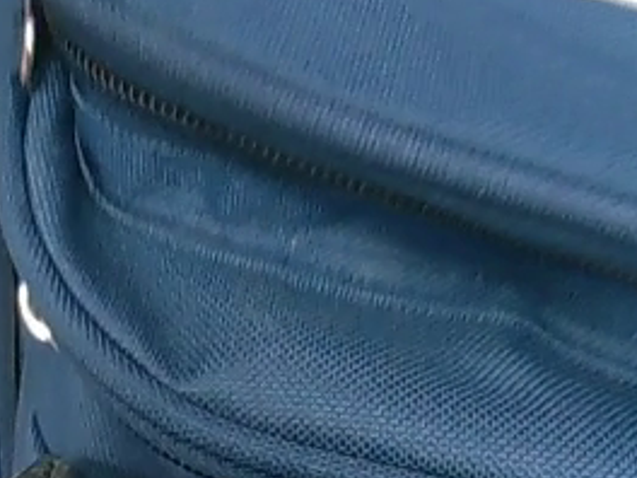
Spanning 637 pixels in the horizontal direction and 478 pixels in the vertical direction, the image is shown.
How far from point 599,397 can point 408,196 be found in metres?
0.033

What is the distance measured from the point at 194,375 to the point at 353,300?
23 mm

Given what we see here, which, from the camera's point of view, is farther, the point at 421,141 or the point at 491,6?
the point at 491,6

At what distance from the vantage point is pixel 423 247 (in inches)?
4.89

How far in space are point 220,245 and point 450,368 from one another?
0.034 meters

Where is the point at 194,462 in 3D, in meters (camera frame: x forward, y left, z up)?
(0.117, 0.016, -0.028)

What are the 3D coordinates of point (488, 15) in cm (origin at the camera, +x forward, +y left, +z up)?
(13.6, -2.2, 3.0)

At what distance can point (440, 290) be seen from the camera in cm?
12.4

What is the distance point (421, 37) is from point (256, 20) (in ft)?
0.069

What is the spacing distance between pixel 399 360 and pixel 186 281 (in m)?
0.029

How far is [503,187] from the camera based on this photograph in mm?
113

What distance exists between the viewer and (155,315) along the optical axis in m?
0.121

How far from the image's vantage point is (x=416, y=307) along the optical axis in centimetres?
12.3

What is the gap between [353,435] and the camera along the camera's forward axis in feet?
0.365

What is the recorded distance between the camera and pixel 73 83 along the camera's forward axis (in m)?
0.129

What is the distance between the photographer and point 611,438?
0.371 ft

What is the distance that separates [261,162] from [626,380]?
0.171 feet

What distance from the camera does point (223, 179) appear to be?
126 millimetres

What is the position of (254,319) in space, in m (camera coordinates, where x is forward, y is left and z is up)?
(0.120, 0.008, -0.010)
